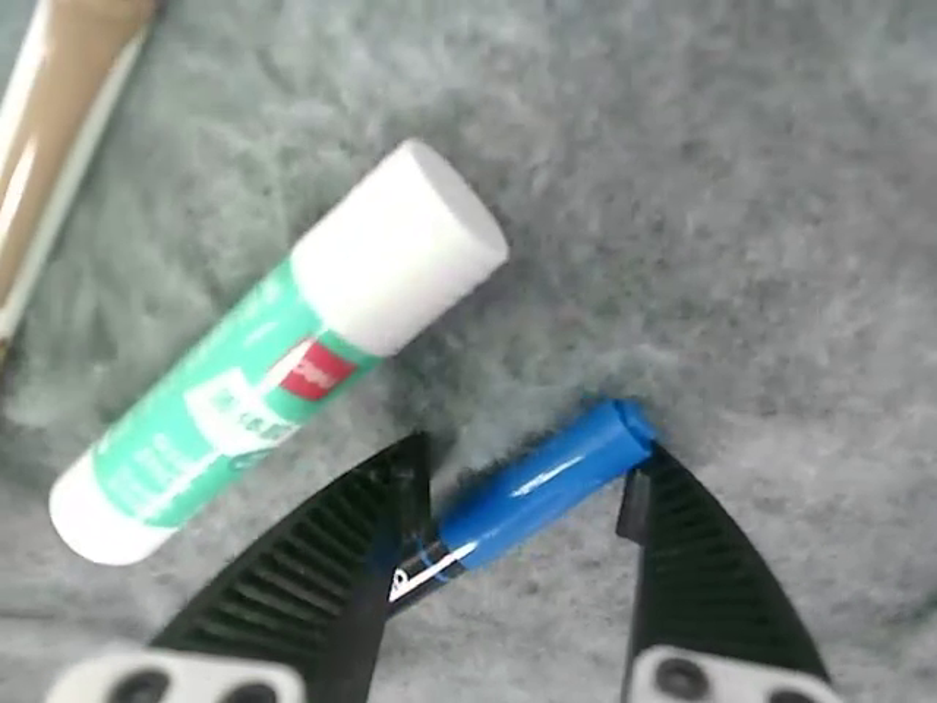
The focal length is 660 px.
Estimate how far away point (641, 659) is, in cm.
7.7
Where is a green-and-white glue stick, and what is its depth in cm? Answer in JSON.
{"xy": [280, 397], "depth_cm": 9.2}
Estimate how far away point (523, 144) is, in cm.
9.2
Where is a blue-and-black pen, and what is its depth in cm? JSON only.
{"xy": [535, 491], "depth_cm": 11.4}
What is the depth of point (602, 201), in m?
0.096
